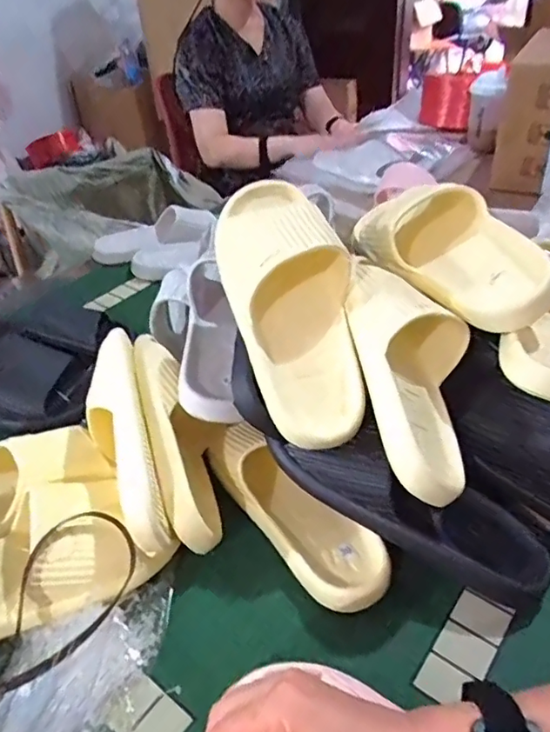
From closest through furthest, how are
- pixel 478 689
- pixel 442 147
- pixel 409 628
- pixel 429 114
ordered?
pixel 478 689, pixel 409 628, pixel 442 147, pixel 429 114

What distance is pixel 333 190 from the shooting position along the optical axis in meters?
1.230

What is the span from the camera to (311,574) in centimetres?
44.6

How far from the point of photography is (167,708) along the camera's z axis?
15.48 inches

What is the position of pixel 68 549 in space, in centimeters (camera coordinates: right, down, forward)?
(-16.6, 14.7, 44.0)

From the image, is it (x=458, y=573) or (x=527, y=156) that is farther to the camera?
(x=527, y=156)

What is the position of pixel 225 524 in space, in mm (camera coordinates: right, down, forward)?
(-46, 148, 511)

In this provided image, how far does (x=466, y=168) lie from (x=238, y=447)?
96.8 cm

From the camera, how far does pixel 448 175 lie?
121.6 cm

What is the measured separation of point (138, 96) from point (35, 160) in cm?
52.3

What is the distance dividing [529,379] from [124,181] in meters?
1.261

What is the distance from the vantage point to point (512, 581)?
16.58 inches

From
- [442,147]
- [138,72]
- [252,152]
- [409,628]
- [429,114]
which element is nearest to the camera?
[409,628]

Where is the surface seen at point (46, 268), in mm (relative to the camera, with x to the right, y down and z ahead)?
(-587, -251, 1410)

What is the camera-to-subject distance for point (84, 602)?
0.439 metres

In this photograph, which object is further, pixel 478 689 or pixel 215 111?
pixel 215 111

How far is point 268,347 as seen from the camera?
1.513 ft

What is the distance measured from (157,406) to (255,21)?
4.267 ft

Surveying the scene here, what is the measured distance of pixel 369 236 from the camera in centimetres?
56.3

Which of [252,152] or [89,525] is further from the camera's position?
[252,152]

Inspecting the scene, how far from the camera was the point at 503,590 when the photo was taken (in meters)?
0.424

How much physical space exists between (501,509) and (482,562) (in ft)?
0.203

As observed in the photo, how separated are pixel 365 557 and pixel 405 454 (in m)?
0.115
